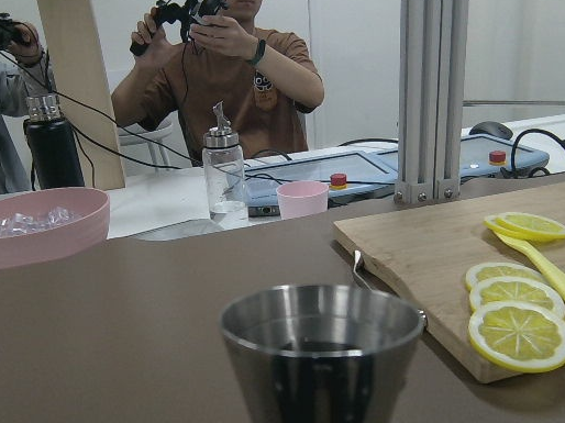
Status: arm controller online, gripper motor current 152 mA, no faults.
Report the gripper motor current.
152 mA

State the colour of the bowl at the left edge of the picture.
Pale pink

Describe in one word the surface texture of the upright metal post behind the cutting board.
Grooved

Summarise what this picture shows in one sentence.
A metal cup stands on a brown table near a cutting board with lemon slices and a bowl of clear ice-like pieces, while a person in a brown shirt holds up a device in the background.

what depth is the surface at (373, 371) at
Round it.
0.13 metres

